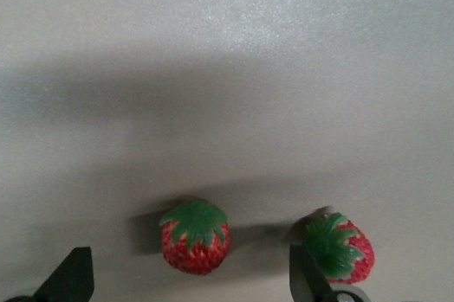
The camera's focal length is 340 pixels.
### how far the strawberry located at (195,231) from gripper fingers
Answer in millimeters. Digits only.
29

